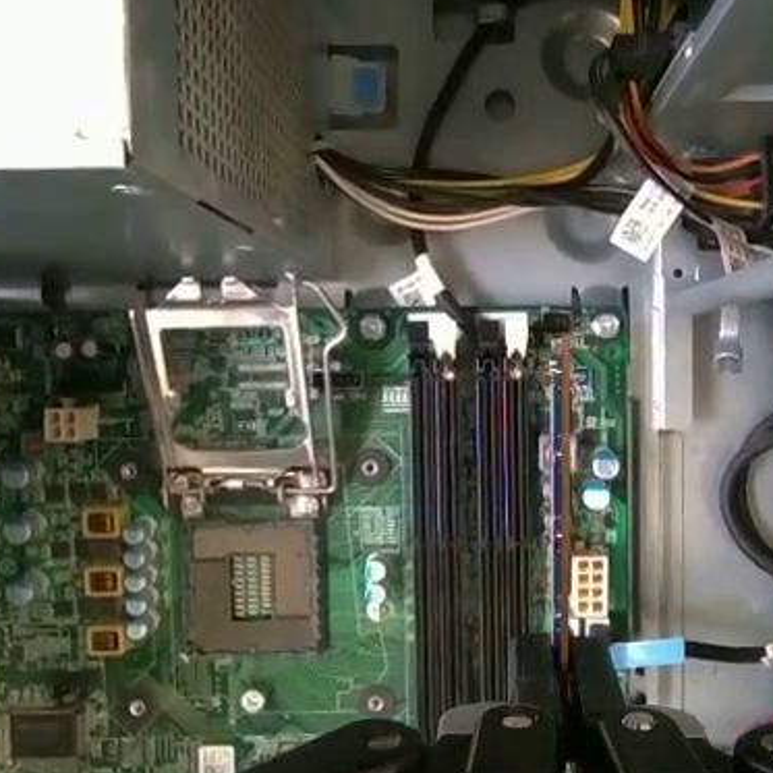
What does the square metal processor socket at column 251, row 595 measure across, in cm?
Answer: 4.0
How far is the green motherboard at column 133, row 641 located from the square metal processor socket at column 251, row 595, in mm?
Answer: 40
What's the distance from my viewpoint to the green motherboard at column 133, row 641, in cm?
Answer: 25.4
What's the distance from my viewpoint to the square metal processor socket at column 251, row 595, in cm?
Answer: 25.4
